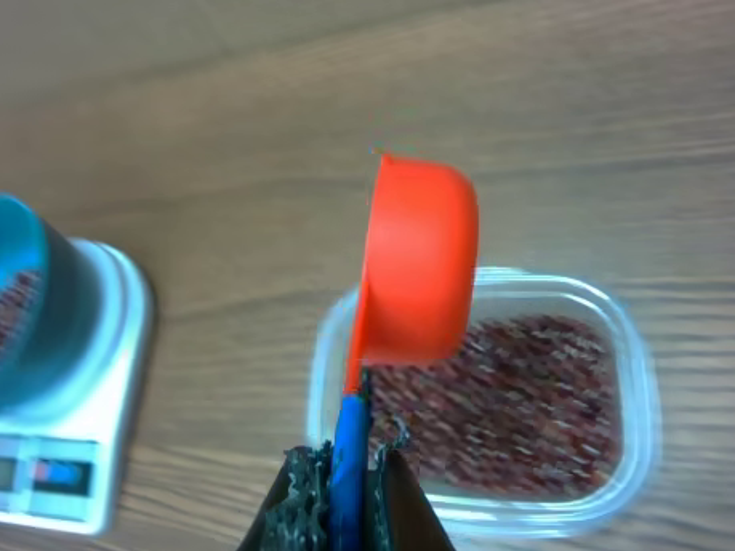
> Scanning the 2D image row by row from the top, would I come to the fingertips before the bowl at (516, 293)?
No.
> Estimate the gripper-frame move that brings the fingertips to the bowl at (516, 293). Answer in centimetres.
The gripper should go 7.5 cm right, 4.1 cm down and 16.5 cm forward.
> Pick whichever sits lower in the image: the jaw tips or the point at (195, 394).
In the image, the jaw tips appear lower than the point at (195, 394).
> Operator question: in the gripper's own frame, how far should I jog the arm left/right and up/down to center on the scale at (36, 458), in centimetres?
Go 24.8 cm left and 20.7 cm down.
